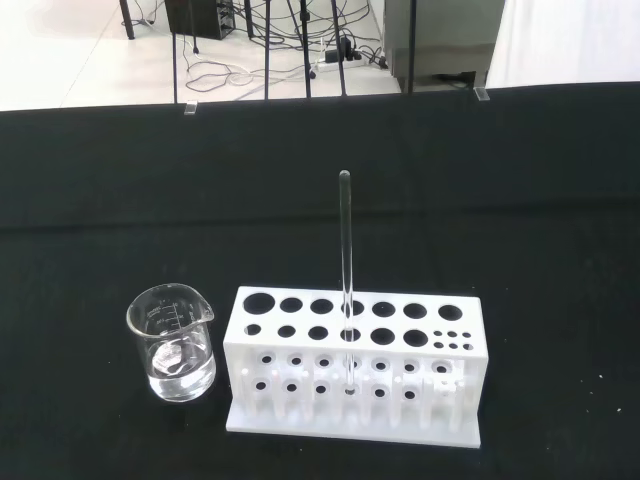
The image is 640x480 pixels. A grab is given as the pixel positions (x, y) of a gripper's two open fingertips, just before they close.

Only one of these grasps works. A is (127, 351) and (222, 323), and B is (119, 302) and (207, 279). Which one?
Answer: A

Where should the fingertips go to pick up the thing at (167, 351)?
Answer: [[124, 344], [221, 314]]

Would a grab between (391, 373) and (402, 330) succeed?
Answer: No

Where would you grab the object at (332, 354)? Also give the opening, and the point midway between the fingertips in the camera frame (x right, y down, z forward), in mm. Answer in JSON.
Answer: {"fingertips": [[355, 220], [357, 195]], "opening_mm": 31, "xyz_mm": [25, -25, 462]}

